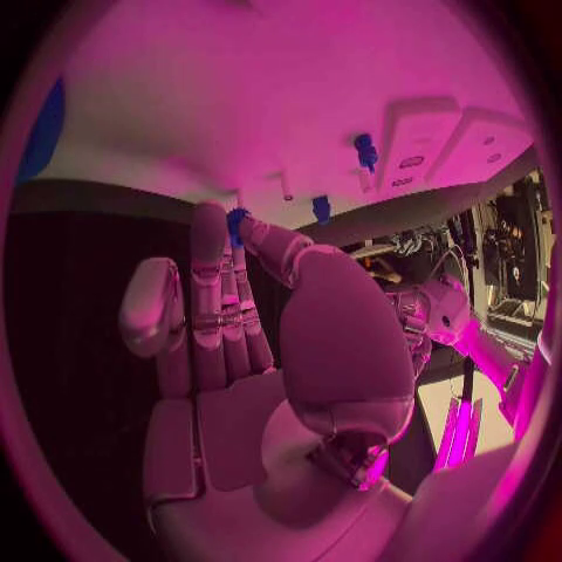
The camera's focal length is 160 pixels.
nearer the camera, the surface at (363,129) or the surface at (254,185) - the surface at (363,129)
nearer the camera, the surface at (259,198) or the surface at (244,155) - the surface at (244,155)
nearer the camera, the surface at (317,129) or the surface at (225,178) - the surface at (317,129)
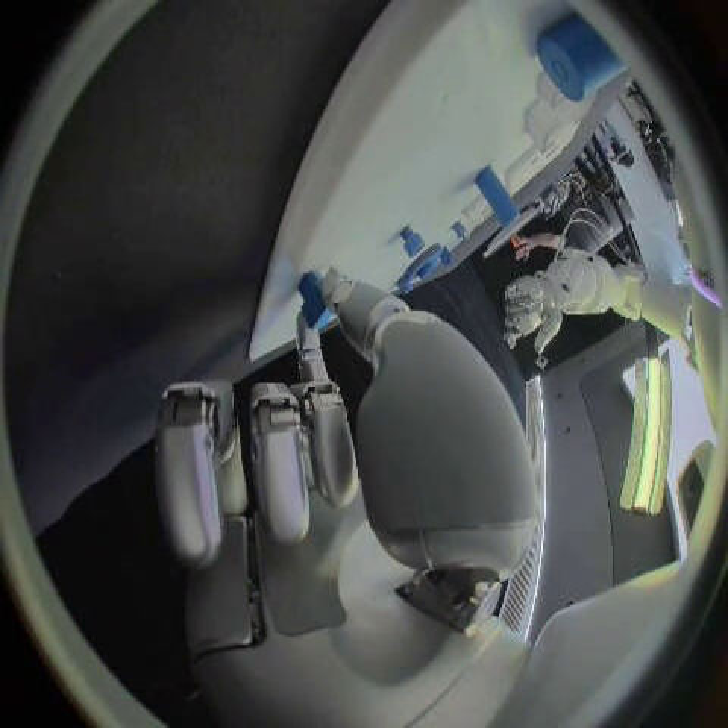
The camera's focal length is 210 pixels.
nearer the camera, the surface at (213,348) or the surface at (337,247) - the surface at (337,247)
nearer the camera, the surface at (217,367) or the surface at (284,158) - the surface at (284,158)
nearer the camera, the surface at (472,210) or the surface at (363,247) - the surface at (363,247)
